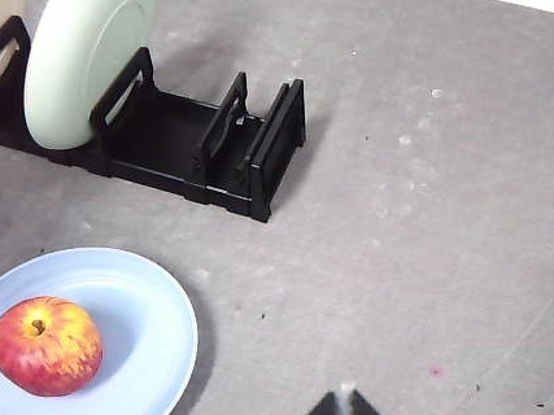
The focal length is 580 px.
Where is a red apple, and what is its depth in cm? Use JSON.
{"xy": [43, 346], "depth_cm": 41.8}
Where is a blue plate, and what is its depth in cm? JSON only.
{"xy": [140, 348], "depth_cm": 50.2}
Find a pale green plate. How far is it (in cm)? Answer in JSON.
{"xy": [82, 51], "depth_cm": 46.7}
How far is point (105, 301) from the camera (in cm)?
52.2
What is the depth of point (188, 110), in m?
0.62
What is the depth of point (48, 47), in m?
0.44
